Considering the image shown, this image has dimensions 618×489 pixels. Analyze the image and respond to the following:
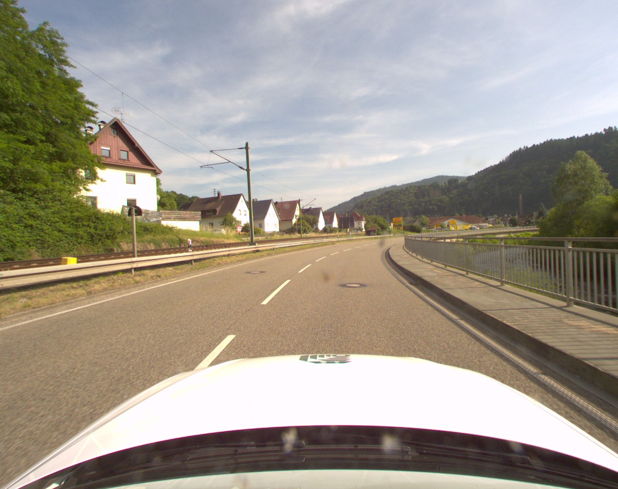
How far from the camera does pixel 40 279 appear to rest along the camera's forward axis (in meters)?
7.09

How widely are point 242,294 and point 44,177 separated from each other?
15791 mm

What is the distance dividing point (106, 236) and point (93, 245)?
0.82 metres

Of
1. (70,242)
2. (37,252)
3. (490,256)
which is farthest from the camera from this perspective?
(70,242)

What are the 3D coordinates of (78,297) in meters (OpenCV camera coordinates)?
(-5.31, 1.20, 7.44)

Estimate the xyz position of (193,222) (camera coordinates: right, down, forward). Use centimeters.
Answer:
(-1406, -268, 3860)

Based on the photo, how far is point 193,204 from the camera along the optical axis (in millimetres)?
74848

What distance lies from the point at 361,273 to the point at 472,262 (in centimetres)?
422

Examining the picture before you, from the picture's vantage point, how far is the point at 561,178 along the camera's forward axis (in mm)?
42345

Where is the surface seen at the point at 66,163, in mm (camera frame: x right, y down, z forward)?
(-17301, -5771, 22861)

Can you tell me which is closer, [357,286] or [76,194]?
[357,286]

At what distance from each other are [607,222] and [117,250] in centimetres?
4195

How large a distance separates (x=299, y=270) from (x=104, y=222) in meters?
13.0

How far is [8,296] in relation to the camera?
634 centimetres

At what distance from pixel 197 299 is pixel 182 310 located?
1.10m

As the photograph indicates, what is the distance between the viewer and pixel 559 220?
43050mm

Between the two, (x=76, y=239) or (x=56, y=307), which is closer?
(x=56, y=307)

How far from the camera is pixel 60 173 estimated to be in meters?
20.6

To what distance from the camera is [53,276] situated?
7301 millimetres

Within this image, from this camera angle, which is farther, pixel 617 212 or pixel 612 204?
pixel 612 204

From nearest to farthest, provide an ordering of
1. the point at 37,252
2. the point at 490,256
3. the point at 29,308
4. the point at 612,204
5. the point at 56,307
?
1. the point at 29,308
2. the point at 56,307
3. the point at 490,256
4. the point at 37,252
5. the point at 612,204

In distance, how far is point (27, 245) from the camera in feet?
48.1

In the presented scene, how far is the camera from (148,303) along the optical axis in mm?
7046
